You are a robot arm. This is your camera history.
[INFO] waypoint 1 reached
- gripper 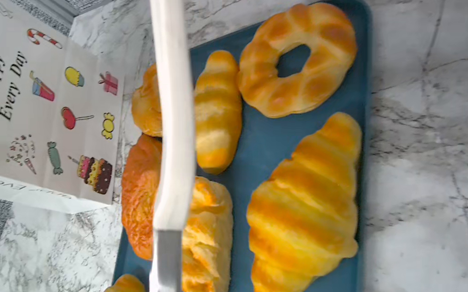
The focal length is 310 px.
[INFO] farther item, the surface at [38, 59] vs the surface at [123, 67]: surface at [123, 67]
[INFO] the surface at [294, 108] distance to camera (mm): 289
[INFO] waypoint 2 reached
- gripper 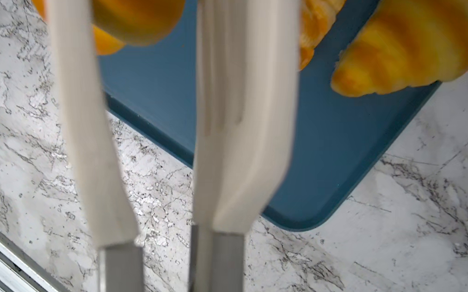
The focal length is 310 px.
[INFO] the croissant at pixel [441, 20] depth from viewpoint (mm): 244
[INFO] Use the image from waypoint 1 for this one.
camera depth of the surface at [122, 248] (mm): 369
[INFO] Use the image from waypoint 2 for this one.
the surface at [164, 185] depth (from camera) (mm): 298
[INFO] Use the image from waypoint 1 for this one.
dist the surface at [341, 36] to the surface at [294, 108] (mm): 63
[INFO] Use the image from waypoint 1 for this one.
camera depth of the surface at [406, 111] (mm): 264
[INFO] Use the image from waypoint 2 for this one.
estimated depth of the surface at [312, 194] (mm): 309
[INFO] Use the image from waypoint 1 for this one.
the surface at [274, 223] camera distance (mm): 232
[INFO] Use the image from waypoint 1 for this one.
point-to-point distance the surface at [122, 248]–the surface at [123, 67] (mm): 294
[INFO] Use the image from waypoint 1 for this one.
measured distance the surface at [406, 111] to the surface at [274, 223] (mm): 127
